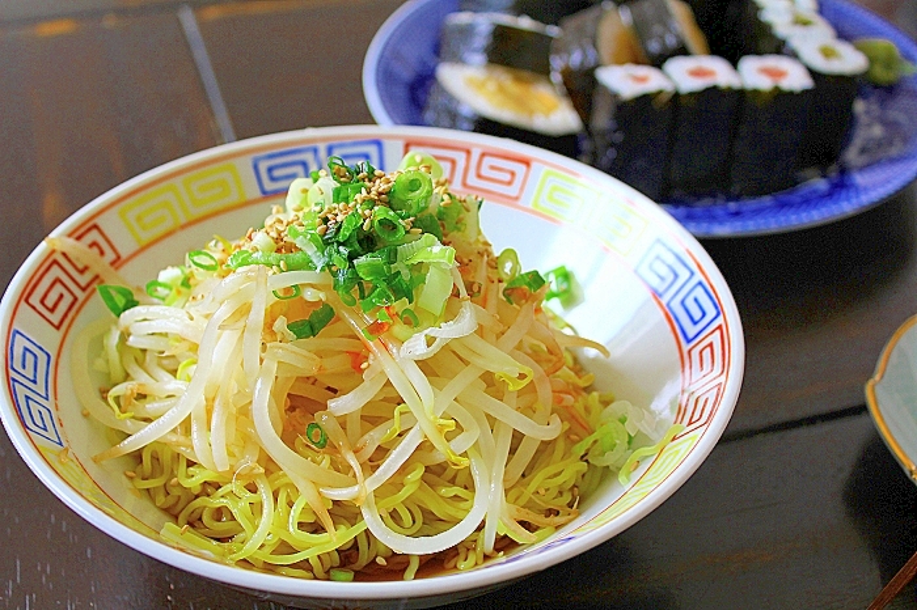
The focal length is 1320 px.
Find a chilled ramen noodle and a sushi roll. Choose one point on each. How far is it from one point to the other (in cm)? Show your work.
Chilled ramen noodle: at (353, 384), depth ≈ 30.1 cm
Sushi roll: at (503, 105), depth ≈ 51.9 cm
Gap across the image ≈ 10.6 cm
Depth gap = 51.9 − 30.1 = 21.8 cm
Distance = √(gap across the image² + depth gap²) = √(10.6² + 21.8²) = 24.2 cm
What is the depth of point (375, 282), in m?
0.29
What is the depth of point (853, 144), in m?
0.52
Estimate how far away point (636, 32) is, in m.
0.57
